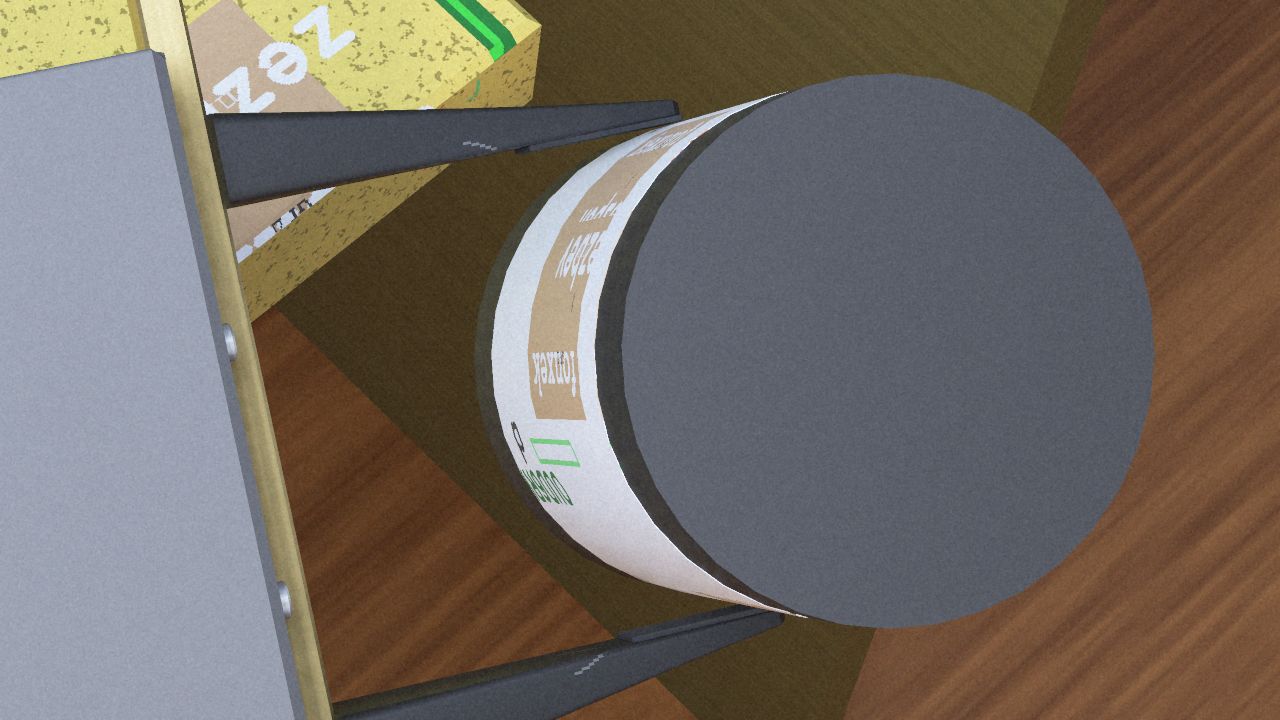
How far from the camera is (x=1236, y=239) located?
151.2 centimetres

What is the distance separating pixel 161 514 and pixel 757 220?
0.286 ft

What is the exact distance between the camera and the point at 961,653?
1.421 meters

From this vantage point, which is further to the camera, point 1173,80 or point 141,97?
point 1173,80

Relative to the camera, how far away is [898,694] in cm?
141.2

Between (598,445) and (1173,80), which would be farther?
(1173,80)

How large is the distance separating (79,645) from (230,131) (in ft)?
0.232

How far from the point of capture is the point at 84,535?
48.8cm

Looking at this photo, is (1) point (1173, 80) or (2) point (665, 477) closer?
(2) point (665, 477)

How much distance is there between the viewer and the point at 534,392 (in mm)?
512

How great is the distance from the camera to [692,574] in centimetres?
48.8

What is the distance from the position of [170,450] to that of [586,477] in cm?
5.3

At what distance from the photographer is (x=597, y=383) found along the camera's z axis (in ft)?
1.556

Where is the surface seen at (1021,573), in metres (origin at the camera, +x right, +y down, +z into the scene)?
(0.046, 0.026, 0.471)

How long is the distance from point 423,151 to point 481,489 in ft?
2.972

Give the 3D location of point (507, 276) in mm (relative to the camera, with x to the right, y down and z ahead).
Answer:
(-18, -12, 538)

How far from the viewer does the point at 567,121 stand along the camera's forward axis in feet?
1.711

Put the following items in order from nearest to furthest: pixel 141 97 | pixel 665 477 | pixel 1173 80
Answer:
pixel 665 477 < pixel 141 97 < pixel 1173 80

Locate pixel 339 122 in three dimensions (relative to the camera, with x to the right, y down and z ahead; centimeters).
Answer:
(-4.0, -3.1, 51.2)

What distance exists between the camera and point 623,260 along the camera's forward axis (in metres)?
0.468

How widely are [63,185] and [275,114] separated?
1.36 inches

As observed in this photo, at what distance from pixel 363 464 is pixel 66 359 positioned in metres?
0.947

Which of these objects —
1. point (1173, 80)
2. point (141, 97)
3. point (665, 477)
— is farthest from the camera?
point (1173, 80)
